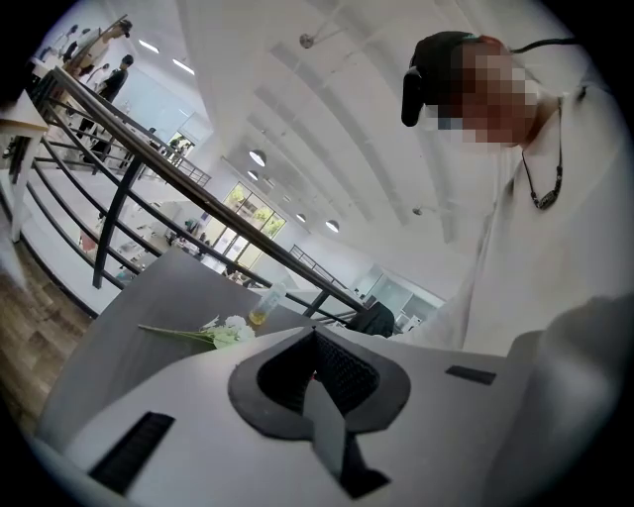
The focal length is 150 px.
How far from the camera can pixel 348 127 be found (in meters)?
2.55

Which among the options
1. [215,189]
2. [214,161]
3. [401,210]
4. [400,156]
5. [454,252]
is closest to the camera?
[400,156]

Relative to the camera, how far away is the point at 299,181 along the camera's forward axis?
604.9cm

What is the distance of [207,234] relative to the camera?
20.699 ft

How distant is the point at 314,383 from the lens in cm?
41.9

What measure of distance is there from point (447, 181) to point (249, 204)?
7.43 meters

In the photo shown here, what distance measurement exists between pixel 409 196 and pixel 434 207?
27.12 inches

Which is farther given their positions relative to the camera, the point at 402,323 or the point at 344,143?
the point at 402,323

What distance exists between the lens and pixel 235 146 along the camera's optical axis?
505.2 centimetres

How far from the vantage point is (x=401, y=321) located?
177.68 inches

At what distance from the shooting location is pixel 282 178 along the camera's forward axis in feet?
20.76

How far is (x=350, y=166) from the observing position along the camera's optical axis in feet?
12.44

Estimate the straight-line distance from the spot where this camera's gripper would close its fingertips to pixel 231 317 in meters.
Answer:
0.41

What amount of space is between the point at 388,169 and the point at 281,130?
10.793 ft

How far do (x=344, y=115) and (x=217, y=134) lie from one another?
3956 mm

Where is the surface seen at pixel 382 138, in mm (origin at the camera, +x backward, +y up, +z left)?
(-2369, 2247, -1335)

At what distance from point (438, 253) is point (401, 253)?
1.06 m

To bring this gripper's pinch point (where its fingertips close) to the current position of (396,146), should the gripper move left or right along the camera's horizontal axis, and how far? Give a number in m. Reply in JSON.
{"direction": "right", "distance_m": 1.563}

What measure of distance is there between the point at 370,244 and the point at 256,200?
5.70 metres

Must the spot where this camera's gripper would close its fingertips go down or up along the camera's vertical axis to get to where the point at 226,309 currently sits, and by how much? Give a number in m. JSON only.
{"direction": "down", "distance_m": 0.148}

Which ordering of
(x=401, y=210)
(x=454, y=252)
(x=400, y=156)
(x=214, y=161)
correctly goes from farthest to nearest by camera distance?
(x=214, y=161)
(x=401, y=210)
(x=454, y=252)
(x=400, y=156)

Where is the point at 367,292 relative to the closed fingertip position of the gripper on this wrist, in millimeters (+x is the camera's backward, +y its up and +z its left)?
(-5482, -1515, -2041)

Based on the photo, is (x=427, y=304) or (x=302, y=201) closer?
(x=427, y=304)

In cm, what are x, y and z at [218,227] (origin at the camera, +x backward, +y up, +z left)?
(-659.8, 125.1, 472.0)

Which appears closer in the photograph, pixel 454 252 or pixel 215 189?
pixel 454 252

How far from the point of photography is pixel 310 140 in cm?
360.9

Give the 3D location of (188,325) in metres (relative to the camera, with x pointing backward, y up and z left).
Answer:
(-0.297, -0.188, 0.324)
